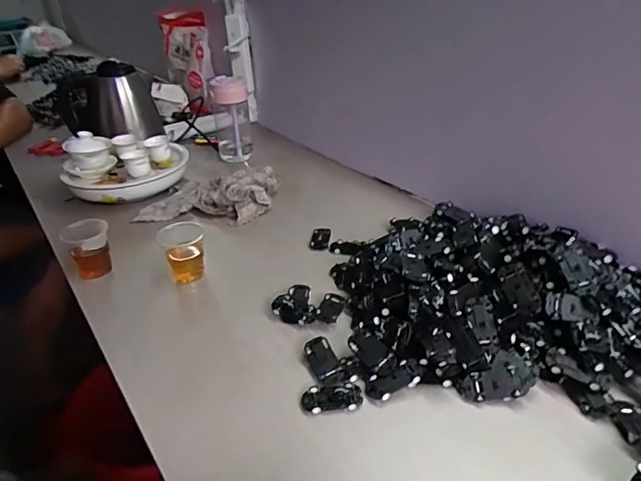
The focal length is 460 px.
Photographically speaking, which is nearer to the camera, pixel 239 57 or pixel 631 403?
pixel 631 403

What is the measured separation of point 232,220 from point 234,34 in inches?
22.30

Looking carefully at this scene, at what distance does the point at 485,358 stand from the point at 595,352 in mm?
113

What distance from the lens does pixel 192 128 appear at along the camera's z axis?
1.13 metres

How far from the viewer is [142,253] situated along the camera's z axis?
30.31 inches

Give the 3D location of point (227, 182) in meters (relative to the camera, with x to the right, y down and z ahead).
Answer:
(-0.175, -0.109, 0.874)

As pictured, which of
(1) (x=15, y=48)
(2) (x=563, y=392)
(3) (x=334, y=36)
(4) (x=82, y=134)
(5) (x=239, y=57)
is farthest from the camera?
(1) (x=15, y=48)

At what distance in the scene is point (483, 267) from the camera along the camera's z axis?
0.56 meters

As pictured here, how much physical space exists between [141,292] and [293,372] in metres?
0.28

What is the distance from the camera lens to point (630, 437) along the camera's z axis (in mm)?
440

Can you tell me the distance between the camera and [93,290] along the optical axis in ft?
2.32

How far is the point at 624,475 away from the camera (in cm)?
42.0

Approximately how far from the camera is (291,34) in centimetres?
106.8

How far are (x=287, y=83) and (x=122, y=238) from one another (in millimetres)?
650

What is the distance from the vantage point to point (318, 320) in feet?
1.98

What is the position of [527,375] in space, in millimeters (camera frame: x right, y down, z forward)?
(223, 145, 498)

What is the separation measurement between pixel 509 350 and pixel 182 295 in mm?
442

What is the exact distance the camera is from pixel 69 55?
188.7 cm

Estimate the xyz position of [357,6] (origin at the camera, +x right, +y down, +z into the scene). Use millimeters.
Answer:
(75, -470, 934)

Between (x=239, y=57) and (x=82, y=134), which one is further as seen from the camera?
(x=239, y=57)

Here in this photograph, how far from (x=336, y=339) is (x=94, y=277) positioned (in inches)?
15.48

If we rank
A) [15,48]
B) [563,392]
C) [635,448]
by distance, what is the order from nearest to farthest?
[635,448] < [563,392] < [15,48]
